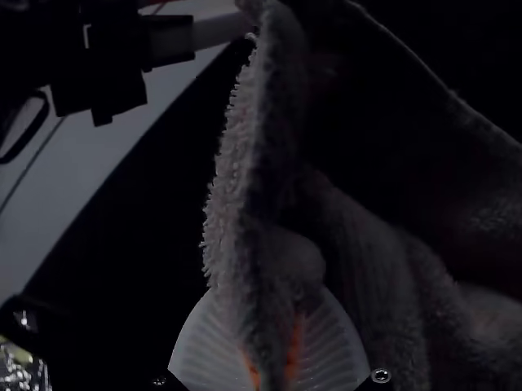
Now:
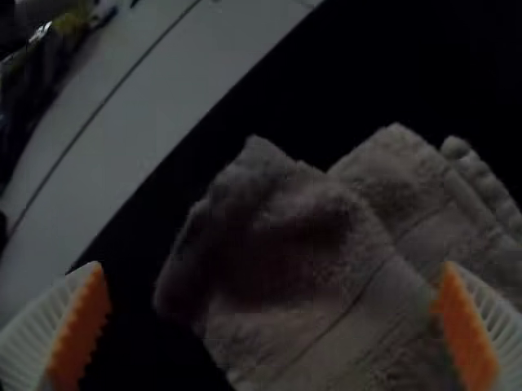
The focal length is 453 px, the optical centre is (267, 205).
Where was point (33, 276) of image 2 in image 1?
[26, 248]
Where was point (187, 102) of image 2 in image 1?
[173, 75]
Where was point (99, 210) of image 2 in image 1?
[94, 174]
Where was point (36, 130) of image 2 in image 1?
[13, 125]
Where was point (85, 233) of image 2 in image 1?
[80, 197]
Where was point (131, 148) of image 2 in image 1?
[121, 119]
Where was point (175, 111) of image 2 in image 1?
[162, 84]
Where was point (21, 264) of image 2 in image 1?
[11, 241]
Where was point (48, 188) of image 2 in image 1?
[34, 170]
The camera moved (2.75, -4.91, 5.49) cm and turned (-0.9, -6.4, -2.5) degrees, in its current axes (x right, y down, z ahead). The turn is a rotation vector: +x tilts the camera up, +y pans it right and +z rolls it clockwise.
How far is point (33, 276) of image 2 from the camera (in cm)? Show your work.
Match in image 1: (26, 248)
Lens distortion: too large to triangulate
Depth ≈ 44.3 cm
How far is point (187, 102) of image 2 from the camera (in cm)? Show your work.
Match in image 1: (173, 75)
Lens distortion: too large to triangulate
Depth ≈ 36.3 cm
